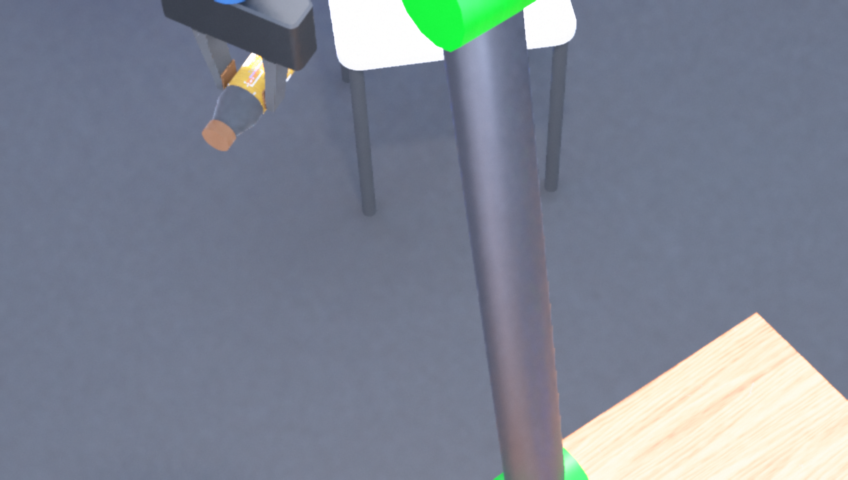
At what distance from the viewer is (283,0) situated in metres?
1.260

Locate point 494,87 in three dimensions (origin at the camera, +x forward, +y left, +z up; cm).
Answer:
(95.1, -4.7, 10.2)

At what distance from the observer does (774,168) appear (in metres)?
2.971

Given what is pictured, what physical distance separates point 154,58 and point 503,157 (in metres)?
2.342

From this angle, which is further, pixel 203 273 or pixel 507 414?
pixel 203 273

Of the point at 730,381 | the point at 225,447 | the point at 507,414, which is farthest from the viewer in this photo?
the point at 225,447

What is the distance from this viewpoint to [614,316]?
2.759m

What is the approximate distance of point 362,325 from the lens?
276.3 cm

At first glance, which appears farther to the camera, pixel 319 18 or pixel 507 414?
pixel 319 18

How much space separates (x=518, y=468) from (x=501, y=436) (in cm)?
3.9

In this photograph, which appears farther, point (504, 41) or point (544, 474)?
point (544, 474)

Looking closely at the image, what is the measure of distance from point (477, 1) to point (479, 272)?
28.1 centimetres

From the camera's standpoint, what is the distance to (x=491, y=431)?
8.579 feet

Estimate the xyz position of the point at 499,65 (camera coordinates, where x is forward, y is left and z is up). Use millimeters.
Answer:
(938, -50, 115)

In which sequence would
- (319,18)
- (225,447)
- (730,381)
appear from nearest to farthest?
(730,381) < (225,447) < (319,18)

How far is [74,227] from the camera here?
115.33 inches

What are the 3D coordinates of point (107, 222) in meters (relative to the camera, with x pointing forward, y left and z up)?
(2.935, 0.652, 0.036)

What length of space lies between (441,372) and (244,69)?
1.383 metres

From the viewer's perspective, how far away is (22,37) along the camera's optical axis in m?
3.267

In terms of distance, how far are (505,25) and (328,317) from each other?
189.5 centimetres

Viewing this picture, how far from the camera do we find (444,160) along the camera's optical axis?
9.873 feet

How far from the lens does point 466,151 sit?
1005mm

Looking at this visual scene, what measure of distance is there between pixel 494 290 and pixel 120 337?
1787 mm
